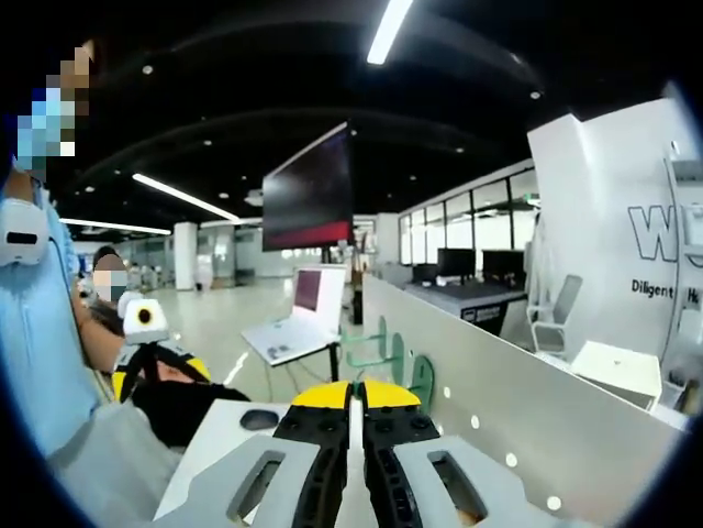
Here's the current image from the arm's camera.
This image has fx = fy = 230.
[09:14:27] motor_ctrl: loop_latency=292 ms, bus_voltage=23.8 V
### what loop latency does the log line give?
the log gives a loop latency of 292 ms.

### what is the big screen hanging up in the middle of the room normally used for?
showing videos or presentations

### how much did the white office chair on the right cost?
i can't tell the chair's price from a photo.

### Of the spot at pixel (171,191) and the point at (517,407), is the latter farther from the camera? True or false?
False.

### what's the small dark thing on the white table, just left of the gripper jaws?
a computer mouse

